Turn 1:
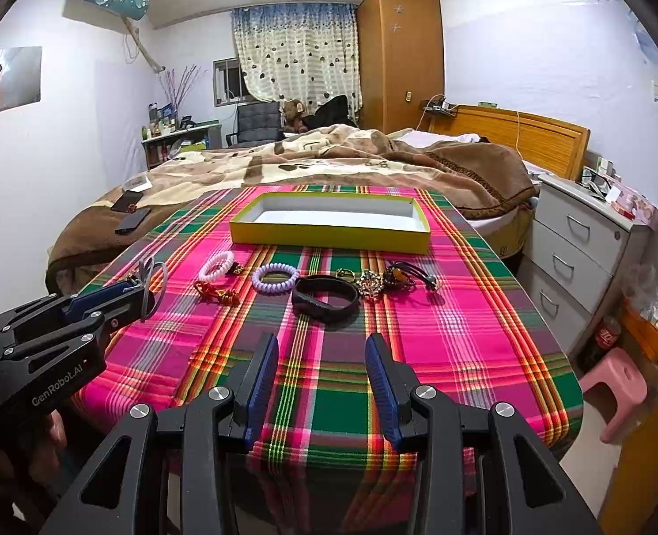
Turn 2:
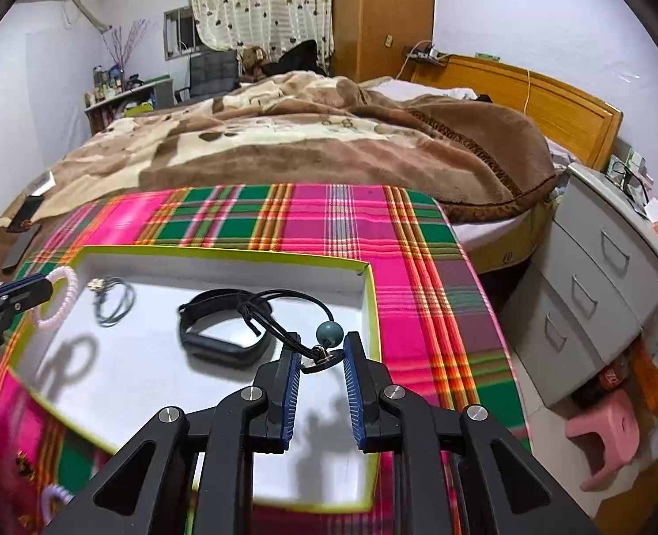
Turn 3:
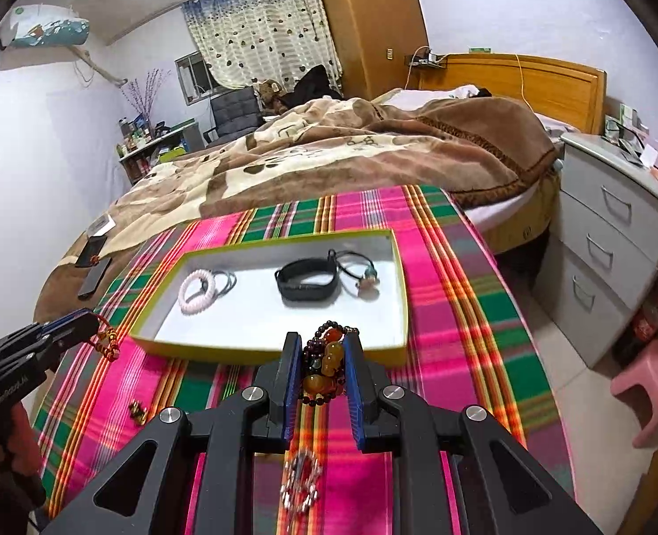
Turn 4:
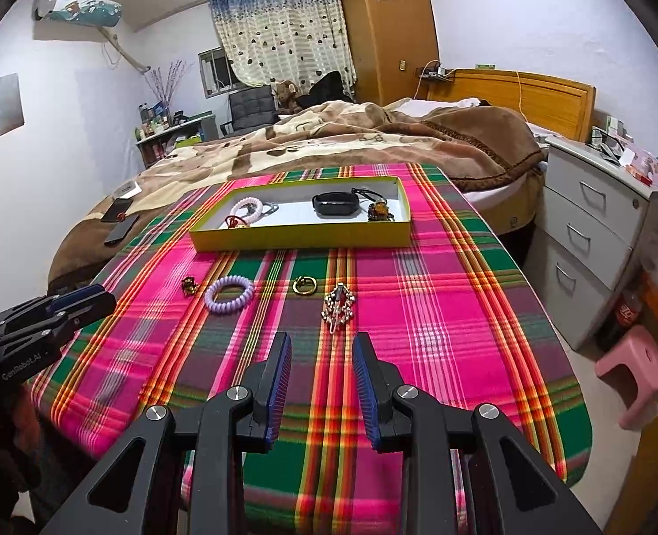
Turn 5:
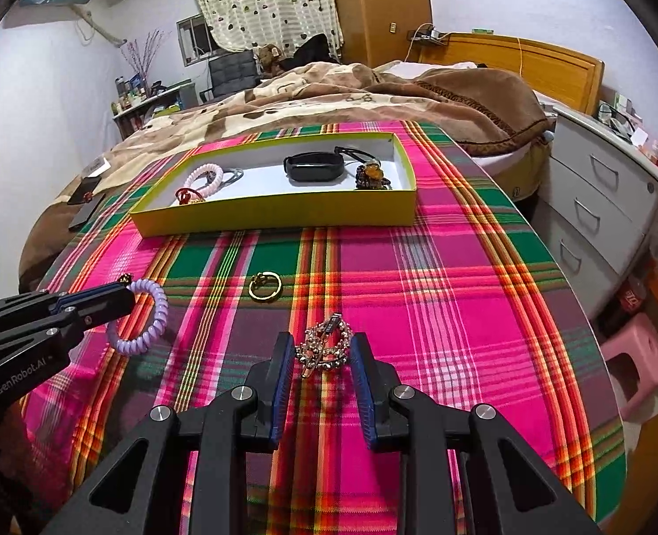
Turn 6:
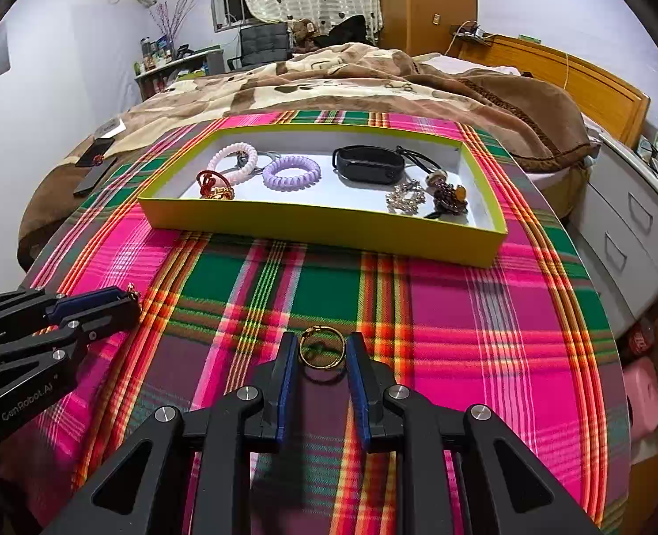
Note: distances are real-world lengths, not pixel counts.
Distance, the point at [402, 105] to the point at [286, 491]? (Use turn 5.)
987 millimetres

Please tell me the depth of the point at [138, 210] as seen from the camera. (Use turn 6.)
231 millimetres

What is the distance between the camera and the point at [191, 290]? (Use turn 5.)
187 millimetres

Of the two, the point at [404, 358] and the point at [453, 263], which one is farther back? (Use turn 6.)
the point at [453, 263]

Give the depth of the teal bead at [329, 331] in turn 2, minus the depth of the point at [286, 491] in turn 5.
45 millimetres

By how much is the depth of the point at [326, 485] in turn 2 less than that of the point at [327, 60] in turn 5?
1936 millimetres

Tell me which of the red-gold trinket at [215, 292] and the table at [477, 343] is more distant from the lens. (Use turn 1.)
the red-gold trinket

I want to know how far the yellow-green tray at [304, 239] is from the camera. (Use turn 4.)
311 millimetres

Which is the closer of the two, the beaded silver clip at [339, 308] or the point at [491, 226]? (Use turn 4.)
the beaded silver clip at [339, 308]

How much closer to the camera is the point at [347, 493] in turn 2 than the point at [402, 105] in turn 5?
676 millimetres

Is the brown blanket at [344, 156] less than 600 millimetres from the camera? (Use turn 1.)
no

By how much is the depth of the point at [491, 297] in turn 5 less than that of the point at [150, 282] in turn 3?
211 millimetres

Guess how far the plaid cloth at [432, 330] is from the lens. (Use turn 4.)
205 millimetres

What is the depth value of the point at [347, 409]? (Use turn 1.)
171 millimetres

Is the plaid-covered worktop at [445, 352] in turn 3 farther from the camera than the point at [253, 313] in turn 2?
yes

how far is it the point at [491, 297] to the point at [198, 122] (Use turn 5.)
1113 millimetres

